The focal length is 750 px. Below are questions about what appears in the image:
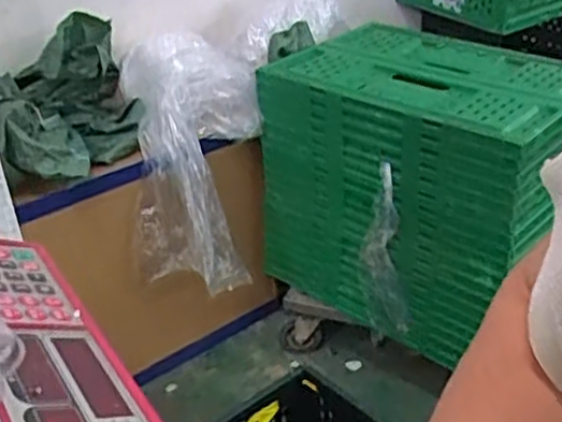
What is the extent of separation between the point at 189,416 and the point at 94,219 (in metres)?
0.52

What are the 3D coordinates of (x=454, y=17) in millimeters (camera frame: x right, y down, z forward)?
(456, -510, 1954)

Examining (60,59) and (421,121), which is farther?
(60,59)

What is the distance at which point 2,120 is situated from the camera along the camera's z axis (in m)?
1.30

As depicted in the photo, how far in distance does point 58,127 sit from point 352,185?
23.69 inches

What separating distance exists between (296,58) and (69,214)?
56.3cm

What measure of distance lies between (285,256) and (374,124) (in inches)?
17.35

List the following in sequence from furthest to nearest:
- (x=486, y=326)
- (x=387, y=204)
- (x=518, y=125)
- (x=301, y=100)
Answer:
1. (x=301, y=100)
2. (x=387, y=204)
3. (x=518, y=125)
4. (x=486, y=326)

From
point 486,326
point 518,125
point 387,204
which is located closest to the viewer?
point 486,326

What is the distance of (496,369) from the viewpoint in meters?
0.37

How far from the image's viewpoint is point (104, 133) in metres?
1.53

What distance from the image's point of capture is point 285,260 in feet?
5.59

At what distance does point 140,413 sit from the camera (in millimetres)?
450

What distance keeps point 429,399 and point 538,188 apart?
59.5 cm

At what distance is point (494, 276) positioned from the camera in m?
1.34

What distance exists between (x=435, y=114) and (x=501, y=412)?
1.03 metres

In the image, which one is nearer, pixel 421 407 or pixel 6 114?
pixel 6 114

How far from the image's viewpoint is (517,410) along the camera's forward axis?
346mm

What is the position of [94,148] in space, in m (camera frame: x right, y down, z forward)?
(-0.366, -0.122, 1.481)

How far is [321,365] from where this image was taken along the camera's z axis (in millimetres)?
1747

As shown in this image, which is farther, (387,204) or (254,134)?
(254,134)

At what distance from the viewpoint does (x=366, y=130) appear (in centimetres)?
139.2

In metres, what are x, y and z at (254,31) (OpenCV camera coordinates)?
(-0.058, -0.390, 1.625)
